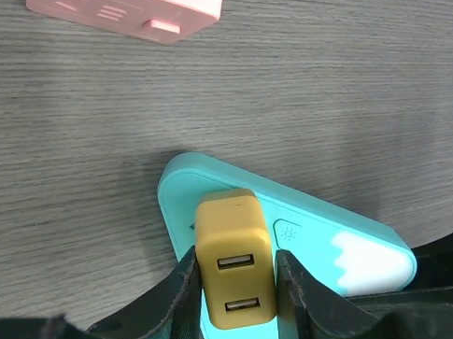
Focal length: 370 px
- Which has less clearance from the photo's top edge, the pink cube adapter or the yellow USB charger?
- the pink cube adapter
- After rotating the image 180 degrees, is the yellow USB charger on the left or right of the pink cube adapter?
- left
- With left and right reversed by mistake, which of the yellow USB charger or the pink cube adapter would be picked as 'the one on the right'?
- the pink cube adapter
